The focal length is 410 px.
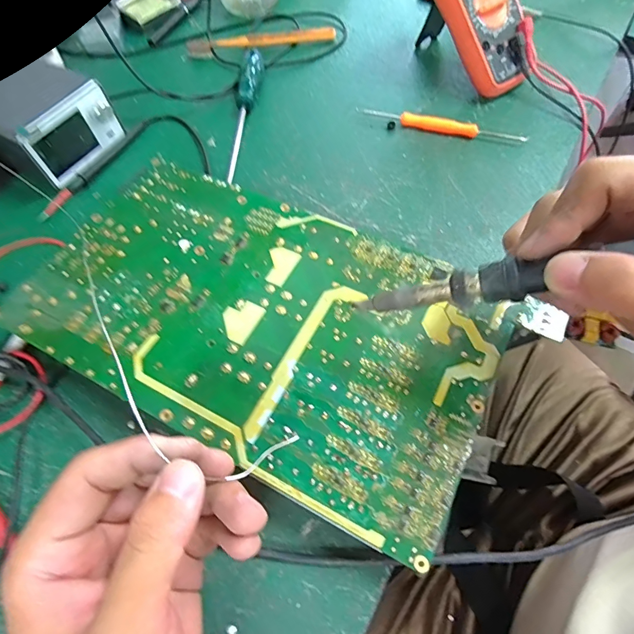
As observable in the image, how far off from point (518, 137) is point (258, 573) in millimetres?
450

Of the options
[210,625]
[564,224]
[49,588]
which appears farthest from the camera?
[210,625]

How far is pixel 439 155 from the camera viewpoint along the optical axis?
42.0 cm

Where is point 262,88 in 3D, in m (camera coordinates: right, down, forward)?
(-0.064, -0.268, 0.484)

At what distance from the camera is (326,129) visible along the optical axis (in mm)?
447

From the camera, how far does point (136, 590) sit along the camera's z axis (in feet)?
0.451

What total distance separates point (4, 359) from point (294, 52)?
18.22 inches

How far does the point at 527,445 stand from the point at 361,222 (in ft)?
1.124

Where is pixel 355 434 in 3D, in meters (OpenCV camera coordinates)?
(0.024, 0.072, 0.253)

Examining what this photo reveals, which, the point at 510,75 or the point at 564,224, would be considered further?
the point at 510,75

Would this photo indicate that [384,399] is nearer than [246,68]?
Yes

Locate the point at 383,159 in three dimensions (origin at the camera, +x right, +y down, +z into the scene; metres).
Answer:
(0.067, -0.160, 0.419)

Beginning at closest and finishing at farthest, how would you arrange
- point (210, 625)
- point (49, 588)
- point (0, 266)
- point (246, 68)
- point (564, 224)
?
point (49, 588)
point (564, 224)
point (210, 625)
point (0, 266)
point (246, 68)

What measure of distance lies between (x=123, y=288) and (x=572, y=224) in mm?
293

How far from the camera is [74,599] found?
0.485ft

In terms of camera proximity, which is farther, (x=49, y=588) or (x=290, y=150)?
(x=290, y=150)

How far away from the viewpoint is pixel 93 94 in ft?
1.320

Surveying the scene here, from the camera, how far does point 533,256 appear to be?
0.617ft

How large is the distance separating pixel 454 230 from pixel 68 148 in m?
0.382

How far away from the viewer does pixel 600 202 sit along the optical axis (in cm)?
17.0

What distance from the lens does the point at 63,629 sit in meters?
0.142

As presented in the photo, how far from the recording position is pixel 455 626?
0.395 meters

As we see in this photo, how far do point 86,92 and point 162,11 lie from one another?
0.264 metres
